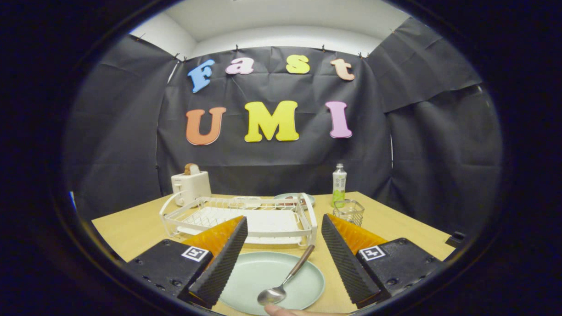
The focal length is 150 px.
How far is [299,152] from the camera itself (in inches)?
35.74

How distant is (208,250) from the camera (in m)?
0.072

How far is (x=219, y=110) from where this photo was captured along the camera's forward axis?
2.957 feet

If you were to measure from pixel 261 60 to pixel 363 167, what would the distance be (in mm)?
1207

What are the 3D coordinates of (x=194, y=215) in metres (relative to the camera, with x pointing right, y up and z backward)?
(-0.314, -0.236, -0.429)

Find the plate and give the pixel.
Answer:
[263,274]

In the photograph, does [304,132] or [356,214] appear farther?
[304,132]

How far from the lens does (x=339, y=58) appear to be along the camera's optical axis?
0.934 meters

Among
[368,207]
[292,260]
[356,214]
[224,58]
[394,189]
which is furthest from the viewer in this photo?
[224,58]

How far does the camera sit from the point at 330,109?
2.988 feet

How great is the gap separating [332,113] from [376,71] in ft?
2.338

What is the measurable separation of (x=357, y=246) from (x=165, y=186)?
1204mm

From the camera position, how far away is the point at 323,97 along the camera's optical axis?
92.2cm

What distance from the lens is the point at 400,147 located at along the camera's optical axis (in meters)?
0.782

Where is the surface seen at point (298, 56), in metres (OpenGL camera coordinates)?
(0.136, 0.961, -0.928)

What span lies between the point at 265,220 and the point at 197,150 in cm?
73.7

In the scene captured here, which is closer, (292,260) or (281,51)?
(292,260)

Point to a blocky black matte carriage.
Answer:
[168,265]

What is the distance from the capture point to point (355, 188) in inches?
34.95
